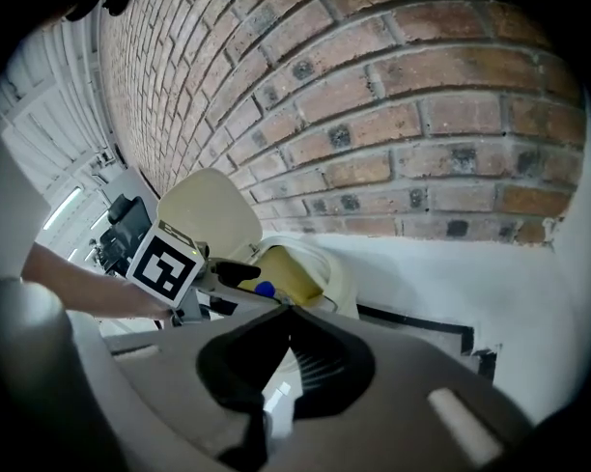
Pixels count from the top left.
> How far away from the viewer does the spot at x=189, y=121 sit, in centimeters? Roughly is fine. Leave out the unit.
31
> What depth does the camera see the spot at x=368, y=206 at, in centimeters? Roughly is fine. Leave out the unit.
26
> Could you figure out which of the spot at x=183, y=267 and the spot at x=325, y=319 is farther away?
spot at x=183, y=267
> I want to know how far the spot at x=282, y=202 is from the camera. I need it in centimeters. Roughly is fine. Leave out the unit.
38
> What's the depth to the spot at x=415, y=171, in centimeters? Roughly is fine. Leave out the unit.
17
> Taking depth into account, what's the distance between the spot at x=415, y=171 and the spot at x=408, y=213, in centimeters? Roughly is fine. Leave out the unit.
8
